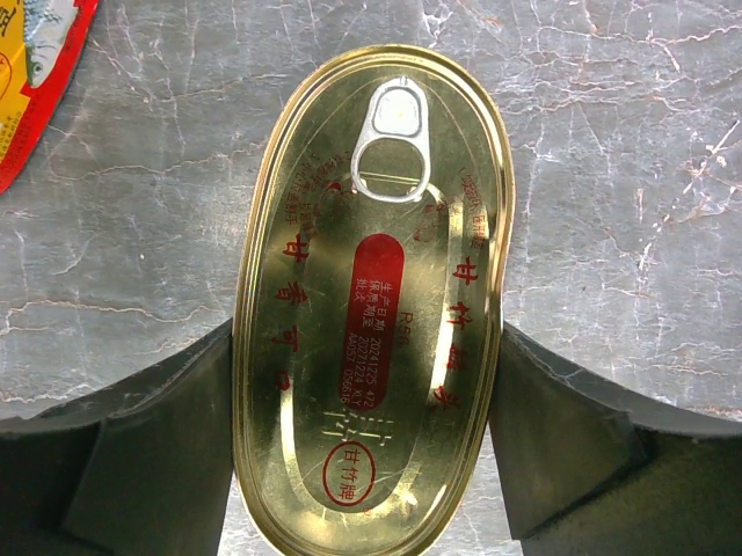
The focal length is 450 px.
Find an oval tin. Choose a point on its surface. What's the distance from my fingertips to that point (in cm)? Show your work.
Where the fingertips would meet: at (365, 330), depth ≈ 14.9 cm
Oval tin: at (369, 319), depth ≈ 12.1 cm
Forward = object depth - fingertip depth = 12.1 - 14.9 = -2.8 cm
Right of the fingertips ≈ 0.1 cm
Down from the fingertips ≈ -0.6 cm
Distance = √(forward² + right² + down²) = √((-2.8)² + 0.1² + (-0.6)²) = 2.9 cm
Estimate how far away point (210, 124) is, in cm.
15.7
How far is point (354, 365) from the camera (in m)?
0.122
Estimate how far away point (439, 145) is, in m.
0.118
